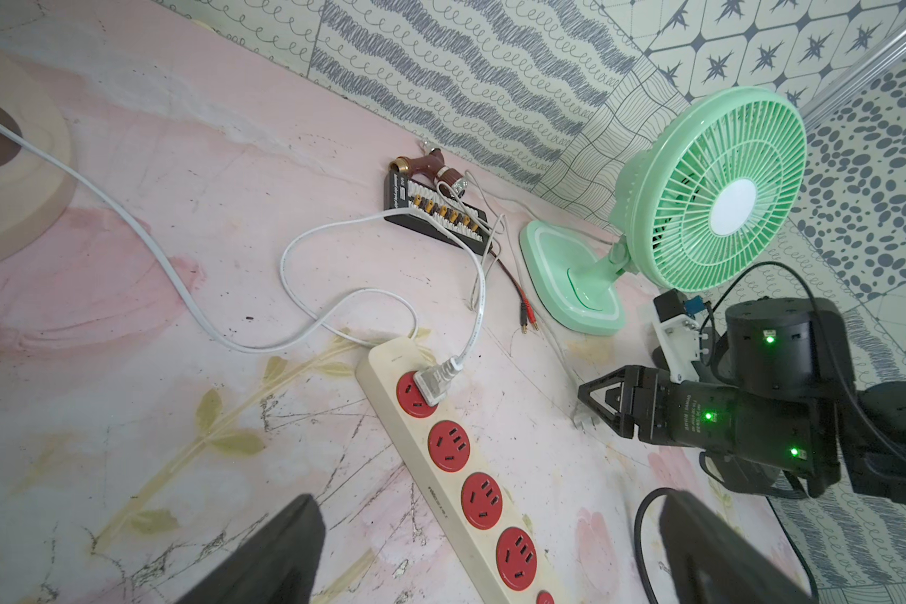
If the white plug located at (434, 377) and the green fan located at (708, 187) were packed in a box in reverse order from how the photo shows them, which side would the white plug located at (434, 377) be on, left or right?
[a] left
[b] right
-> b
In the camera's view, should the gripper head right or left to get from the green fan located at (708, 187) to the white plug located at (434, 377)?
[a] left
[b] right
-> a
